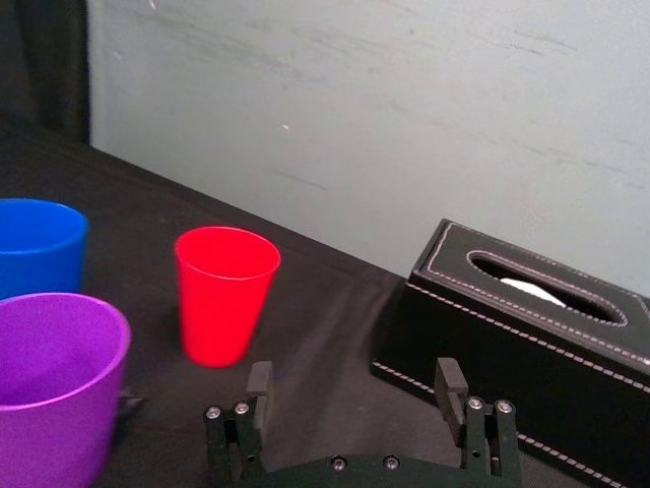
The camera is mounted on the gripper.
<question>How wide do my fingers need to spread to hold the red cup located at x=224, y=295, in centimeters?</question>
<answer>5.6 cm wide.</answer>
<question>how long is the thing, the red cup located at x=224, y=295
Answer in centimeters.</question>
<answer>It comes to about 9.4 cm.</answer>
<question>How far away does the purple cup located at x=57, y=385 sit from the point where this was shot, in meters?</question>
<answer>0.203 m.</answer>
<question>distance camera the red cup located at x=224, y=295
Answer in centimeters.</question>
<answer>It's about 23.2 cm away.</answer>
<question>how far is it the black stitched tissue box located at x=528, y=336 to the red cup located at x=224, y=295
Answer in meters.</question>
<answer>I get 0.186 m.</answer>
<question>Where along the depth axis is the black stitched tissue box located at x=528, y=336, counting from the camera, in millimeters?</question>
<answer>I'd estimate 245 mm.</answer>
